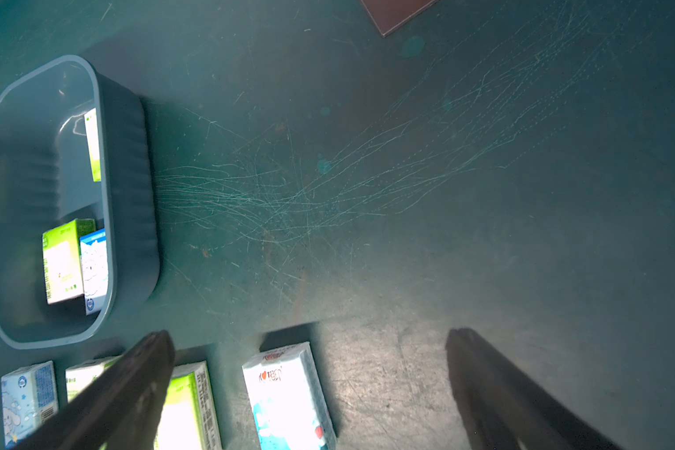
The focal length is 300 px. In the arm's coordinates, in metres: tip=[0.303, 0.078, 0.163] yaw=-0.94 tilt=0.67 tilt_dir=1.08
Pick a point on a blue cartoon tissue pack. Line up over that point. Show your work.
Blue cartoon tissue pack: pixel (31, 403)
Going straight down, the gripper lands at: (366, 279)
Offset right in the image ≈ -0.355 m
Offset up in the image ≈ -0.138 m
Image right, in the arm's axes = (cos(yaw), sin(yaw)) = (cos(-0.94), sin(-0.94)) = (0.590, -0.808)
Image up, in the arm's axes = (-sin(yaw), cos(yaw)) = (0.808, 0.590)
Move = offset right × image right + offset up × image up = -0.355 × (0.590, -0.808) + (-0.138) × (0.808, 0.590) = (-0.321, 0.205) m
Target = tip + move = (0.303, 0.078) + (-0.321, 0.205) = (-0.018, 0.283) m
Length of the move = √((-0.321)² + 0.205²) = 0.381 m
Lined up before the move (within 0.02 m)? 0.381 ≥ 0.02, so no
